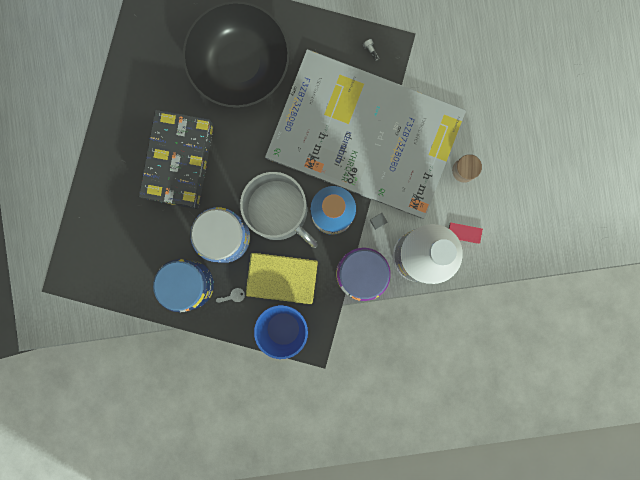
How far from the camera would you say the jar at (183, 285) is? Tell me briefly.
About 133 centimeters from the camera.
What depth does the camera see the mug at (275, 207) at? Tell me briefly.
Estimated at 144 centimeters.
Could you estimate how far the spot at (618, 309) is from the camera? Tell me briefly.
Around 208 centimeters.
